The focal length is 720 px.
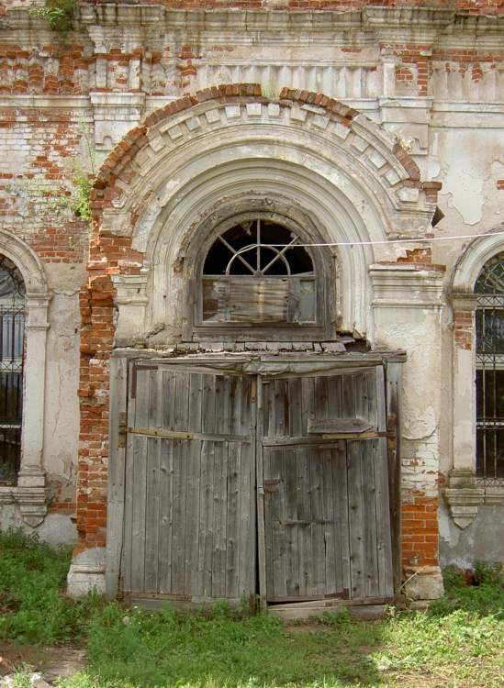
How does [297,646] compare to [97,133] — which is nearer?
[297,646]

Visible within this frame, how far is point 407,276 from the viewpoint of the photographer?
6.95m

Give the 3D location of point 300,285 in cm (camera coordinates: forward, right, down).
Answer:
(754, 51, -61)

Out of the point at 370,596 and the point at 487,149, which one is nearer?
the point at 370,596

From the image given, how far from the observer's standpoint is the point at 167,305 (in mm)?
7301

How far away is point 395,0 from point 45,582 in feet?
24.1

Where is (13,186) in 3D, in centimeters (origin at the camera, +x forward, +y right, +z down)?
(853, -281, -185)

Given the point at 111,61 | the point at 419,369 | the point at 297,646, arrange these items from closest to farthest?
the point at 297,646 < the point at 419,369 < the point at 111,61

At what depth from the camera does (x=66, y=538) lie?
8.38 metres

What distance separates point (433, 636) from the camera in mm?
6043

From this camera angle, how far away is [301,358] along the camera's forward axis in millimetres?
6688

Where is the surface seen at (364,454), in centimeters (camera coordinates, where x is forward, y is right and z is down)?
(667, 104, 102)

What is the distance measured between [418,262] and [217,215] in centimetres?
209

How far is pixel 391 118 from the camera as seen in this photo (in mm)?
8383

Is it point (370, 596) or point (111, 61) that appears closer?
point (370, 596)

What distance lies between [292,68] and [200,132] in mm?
2102

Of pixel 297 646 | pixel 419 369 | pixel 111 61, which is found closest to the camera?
pixel 297 646

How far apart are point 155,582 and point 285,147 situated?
4.33m

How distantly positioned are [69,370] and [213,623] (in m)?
3.64

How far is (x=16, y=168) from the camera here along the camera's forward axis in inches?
336

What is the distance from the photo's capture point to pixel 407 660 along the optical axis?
5582 mm

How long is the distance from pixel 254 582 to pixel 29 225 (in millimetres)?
4860

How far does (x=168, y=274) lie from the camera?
24.0 feet
